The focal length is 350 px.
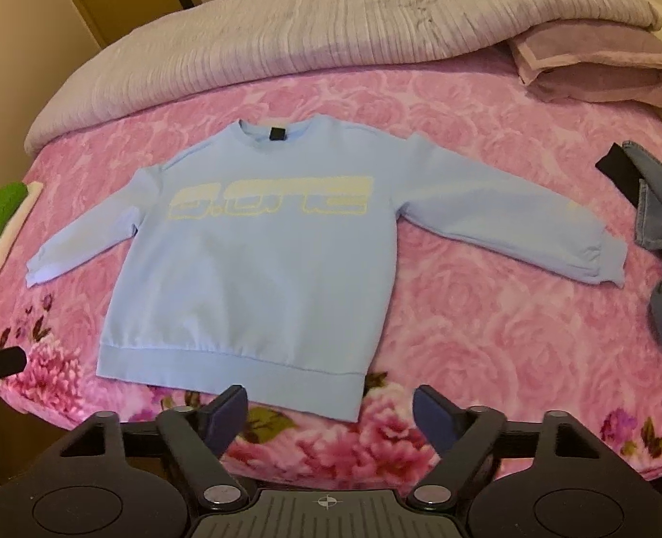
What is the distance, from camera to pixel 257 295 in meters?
0.48

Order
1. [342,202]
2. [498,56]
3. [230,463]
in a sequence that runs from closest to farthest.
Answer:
[230,463]
[342,202]
[498,56]

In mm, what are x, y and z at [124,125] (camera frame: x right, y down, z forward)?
(-575, -422, 828)

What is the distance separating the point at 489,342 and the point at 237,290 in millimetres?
340

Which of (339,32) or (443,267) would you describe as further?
(339,32)

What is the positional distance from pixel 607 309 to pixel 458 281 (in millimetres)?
239

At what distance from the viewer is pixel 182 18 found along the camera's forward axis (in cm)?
96.8

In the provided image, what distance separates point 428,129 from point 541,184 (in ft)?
0.75

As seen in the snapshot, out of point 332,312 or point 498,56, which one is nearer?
point 332,312

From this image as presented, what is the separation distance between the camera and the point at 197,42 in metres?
0.79

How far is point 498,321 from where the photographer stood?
16.47 inches

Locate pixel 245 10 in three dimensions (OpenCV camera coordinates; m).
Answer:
(-0.247, -0.789, 0.848)

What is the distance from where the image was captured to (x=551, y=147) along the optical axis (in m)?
0.56

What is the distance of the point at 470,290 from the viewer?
44.7cm

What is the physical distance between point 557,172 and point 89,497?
27.46 inches

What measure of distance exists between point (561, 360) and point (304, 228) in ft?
1.33

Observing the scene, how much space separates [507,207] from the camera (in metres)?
0.50

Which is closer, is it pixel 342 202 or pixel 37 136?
pixel 342 202

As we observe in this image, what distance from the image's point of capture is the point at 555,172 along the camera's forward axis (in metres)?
0.53

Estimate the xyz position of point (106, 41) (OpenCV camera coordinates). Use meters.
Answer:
(-1.161, -1.249, 1.318)

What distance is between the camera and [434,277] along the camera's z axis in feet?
1.52

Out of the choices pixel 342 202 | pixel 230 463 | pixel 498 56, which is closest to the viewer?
pixel 230 463

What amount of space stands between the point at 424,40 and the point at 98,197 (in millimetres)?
826
